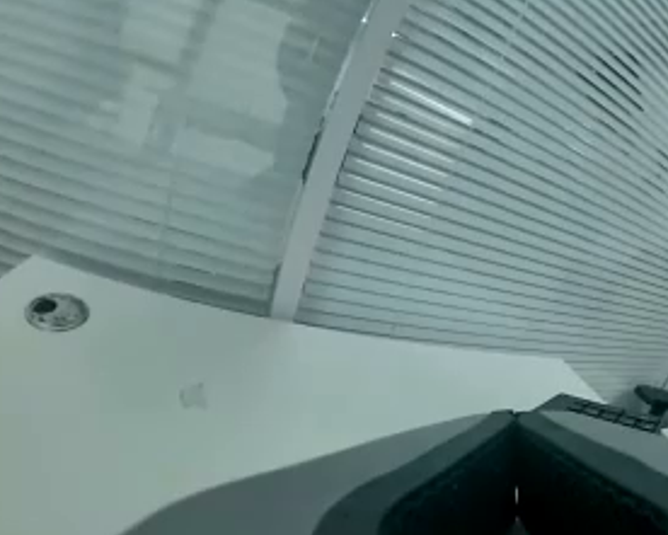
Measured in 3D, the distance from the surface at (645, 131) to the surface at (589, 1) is 25.4 centimeters.
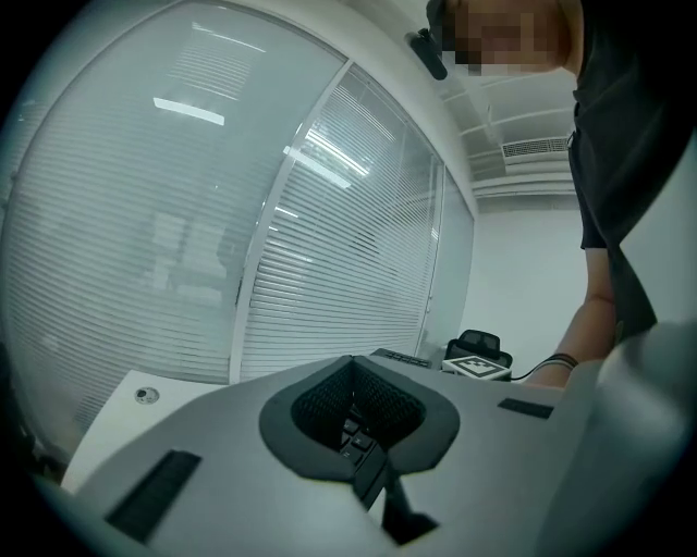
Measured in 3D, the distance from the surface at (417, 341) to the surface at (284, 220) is 105.0 centimeters.
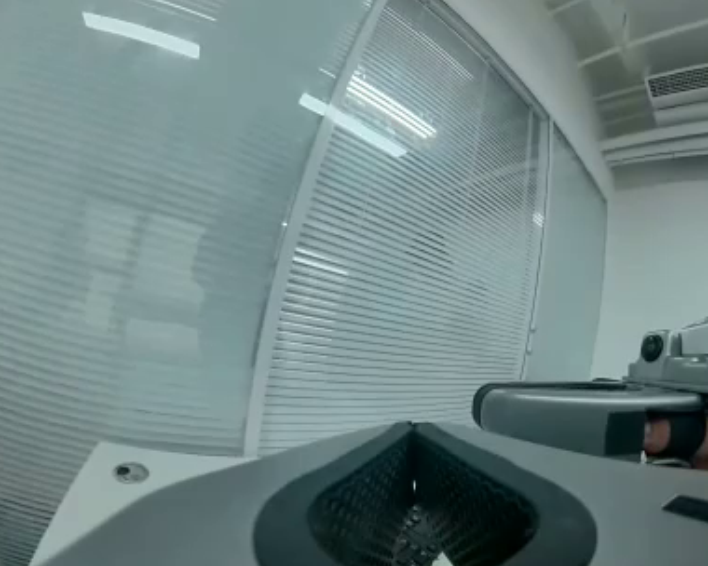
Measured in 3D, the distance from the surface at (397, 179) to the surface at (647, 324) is 194.1 centimeters.
